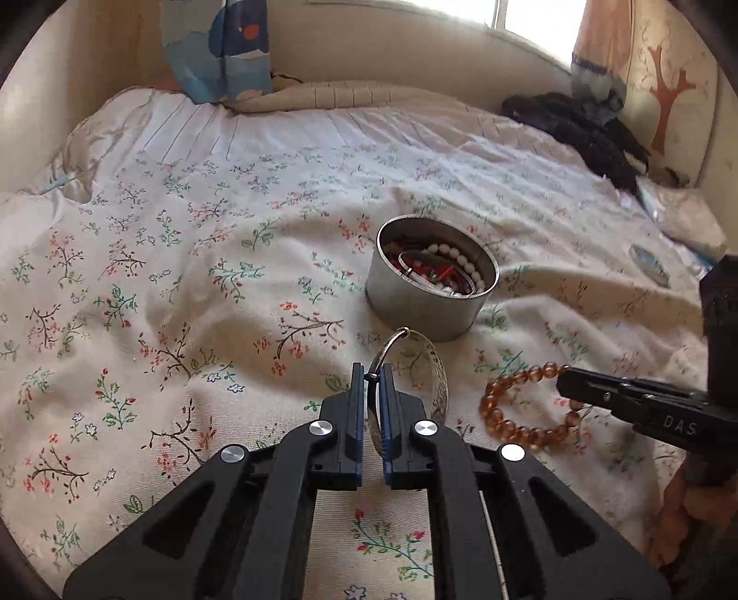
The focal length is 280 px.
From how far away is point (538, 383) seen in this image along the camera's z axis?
17.9cm

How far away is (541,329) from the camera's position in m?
0.215

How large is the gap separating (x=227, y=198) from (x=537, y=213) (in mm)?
421

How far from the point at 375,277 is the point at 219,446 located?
0.502 ft

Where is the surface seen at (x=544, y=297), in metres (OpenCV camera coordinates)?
(0.172, -0.003, 0.236)

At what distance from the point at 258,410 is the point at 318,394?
35 millimetres

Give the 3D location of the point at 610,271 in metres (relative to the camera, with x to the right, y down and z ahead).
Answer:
(0.326, -0.039, 0.275)

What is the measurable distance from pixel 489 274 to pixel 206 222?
0.301 metres

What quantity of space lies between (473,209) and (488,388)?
0.210 meters

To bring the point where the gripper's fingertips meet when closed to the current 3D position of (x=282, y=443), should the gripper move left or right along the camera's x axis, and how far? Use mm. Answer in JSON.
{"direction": "left", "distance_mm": 24}

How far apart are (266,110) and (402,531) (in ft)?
2.967

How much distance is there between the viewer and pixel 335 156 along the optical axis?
1.437ft

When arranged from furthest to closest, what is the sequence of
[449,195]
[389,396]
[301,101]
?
[301,101] > [449,195] > [389,396]

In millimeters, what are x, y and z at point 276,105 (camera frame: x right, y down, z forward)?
(-258, -556, 643)

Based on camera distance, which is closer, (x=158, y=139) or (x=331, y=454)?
(x=331, y=454)

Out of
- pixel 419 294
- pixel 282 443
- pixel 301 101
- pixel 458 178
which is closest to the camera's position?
pixel 282 443

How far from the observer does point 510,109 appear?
2.750 ft

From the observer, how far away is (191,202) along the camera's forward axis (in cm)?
30.3

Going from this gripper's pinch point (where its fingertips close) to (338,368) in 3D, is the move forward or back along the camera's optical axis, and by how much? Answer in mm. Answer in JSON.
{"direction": "forward", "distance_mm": 26}

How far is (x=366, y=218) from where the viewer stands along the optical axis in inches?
10.83

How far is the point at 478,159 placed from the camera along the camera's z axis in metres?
0.495

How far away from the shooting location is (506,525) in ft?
0.153

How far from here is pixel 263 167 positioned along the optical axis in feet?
1.248

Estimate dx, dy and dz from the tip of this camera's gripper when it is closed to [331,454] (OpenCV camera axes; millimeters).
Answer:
(-10, 9, -59)

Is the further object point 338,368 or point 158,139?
point 158,139

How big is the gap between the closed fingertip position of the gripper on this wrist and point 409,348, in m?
0.072

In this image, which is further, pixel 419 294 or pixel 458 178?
pixel 458 178
